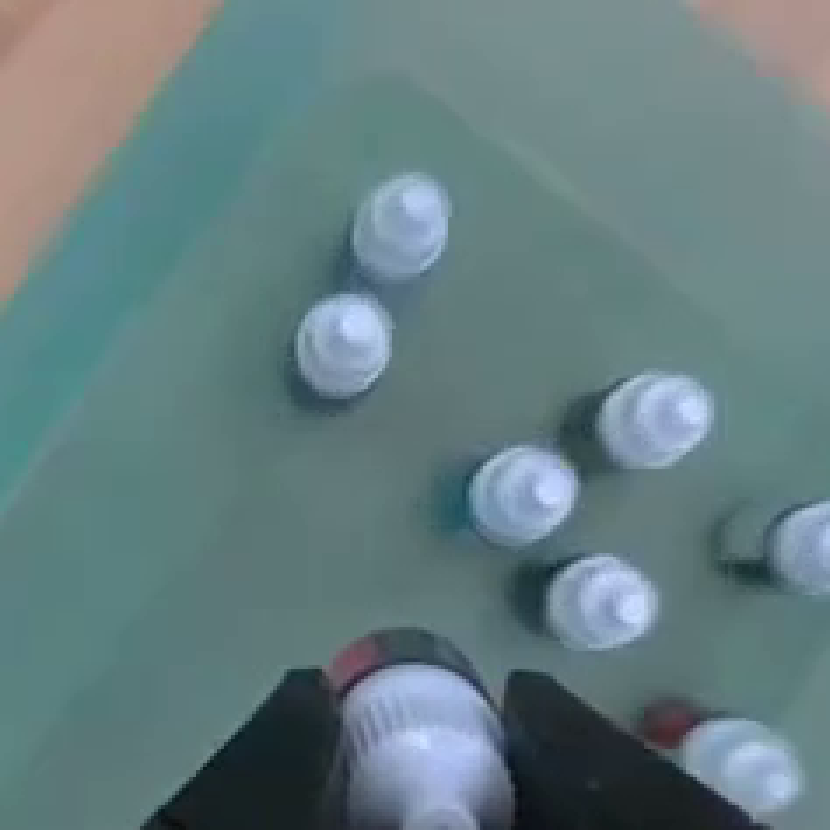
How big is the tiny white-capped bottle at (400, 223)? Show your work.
True size: about 1.9 cm
Edges: (400, 176), (400, 281)
Apparent size = 281 - 176 = 105 px
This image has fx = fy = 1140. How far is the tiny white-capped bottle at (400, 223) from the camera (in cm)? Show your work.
Distance = focal length * true size / apparent size = 1140 * 1.9 / 105 = 20.6 cm
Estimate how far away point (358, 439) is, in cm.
25.0
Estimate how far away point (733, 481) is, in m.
0.257
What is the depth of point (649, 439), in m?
0.216
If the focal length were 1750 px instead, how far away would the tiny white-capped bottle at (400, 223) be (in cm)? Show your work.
Distance = focal length * true size / apparent size = 1750 * 1.9 / 105 = 31.7 cm
